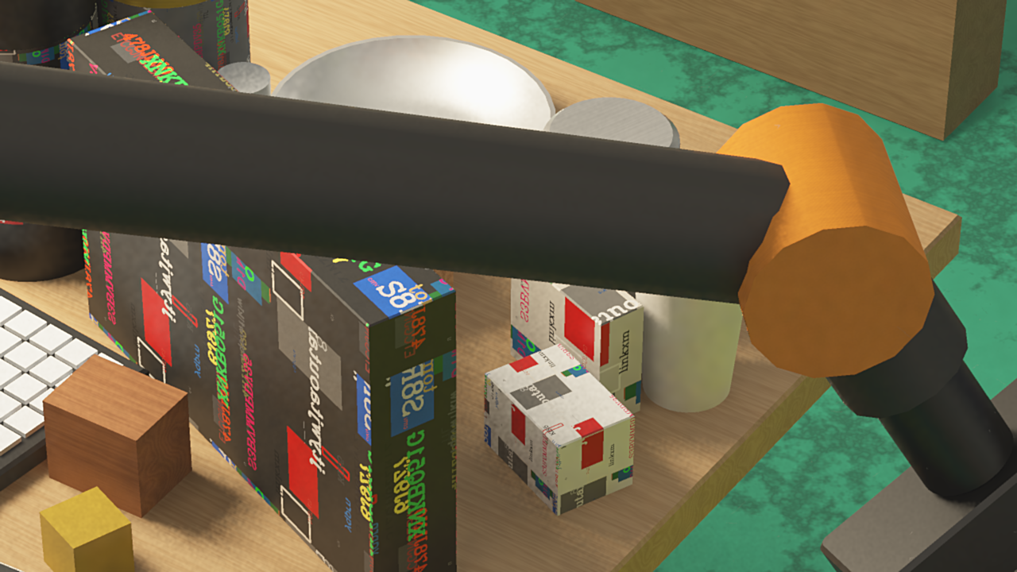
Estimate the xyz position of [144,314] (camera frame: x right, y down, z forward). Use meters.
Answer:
(-0.192, 0.015, 1.969)

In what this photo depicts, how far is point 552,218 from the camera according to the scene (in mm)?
1342

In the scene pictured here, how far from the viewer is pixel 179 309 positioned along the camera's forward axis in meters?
1.926

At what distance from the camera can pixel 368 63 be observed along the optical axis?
2194 mm

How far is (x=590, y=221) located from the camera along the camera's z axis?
1347 millimetres

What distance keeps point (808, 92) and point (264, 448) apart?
5.500 ft

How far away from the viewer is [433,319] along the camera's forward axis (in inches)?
69.43

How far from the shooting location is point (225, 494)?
6.315 ft

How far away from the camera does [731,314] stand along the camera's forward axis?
1.941 meters

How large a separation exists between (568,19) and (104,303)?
5.342ft

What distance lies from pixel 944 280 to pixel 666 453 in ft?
4.464

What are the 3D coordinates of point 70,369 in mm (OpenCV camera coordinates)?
(-232, 44, 1977)

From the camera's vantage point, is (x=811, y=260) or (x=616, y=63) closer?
(x=811, y=260)

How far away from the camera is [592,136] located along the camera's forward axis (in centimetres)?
198.7

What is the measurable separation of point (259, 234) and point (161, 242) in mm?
603

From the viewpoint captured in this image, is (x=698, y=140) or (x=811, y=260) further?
(x=698, y=140)

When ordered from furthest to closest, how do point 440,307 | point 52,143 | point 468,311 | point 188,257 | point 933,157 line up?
point 933,157
point 468,311
point 188,257
point 440,307
point 52,143
